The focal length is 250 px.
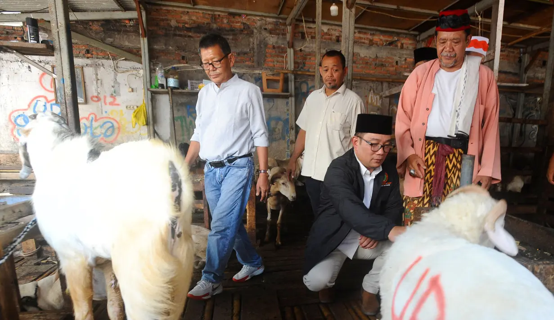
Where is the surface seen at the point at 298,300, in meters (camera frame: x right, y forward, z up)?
(0.22, 2.53, -1.42)

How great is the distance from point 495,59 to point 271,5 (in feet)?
18.1

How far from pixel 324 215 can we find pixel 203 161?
13.2ft

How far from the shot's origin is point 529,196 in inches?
205

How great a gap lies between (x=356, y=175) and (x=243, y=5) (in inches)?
241

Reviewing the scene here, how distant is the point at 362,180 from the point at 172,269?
163 centimetres

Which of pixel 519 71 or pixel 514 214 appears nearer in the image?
pixel 514 214

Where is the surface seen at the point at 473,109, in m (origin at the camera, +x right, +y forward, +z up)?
(1.55, 1.97, 0.39)

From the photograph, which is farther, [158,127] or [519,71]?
[519,71]

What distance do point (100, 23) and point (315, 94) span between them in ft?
20.2

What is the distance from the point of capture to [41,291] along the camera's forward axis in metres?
2.57

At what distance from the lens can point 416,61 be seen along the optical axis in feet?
13.0

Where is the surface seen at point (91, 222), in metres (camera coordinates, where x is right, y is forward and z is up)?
(-1.00, 1.36, -0.34)

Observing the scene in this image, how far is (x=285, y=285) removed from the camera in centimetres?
280

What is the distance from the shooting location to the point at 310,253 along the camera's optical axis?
2.36m

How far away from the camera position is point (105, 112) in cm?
645

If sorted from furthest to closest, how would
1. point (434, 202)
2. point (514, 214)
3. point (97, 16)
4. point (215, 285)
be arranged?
point (97, 16), point (514, 214), point (215, 285), point (434, 202)

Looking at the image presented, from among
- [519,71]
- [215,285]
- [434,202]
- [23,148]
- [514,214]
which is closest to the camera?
[23,148]

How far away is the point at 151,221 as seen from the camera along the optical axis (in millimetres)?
1221

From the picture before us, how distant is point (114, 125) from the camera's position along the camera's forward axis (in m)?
6.56

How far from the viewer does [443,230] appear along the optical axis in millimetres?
1251

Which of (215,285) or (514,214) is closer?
(215,285)

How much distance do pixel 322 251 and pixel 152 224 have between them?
5.06 ft
